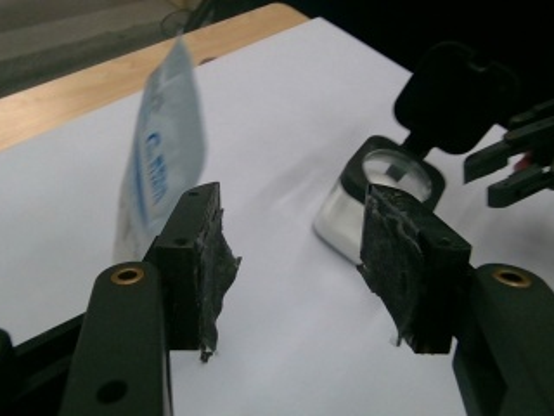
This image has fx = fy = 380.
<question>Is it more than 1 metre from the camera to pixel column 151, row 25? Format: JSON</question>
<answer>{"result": true}</answer>
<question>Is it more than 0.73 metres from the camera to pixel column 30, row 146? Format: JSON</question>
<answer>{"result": false}</answer>
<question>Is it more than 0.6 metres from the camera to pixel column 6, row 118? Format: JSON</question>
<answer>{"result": false}</answer>
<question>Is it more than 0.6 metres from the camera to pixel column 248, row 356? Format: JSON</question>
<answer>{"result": false}</answer>
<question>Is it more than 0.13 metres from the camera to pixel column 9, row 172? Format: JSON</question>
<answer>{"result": true}</answer>
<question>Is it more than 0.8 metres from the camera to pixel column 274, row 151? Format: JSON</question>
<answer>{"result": false}</answer>
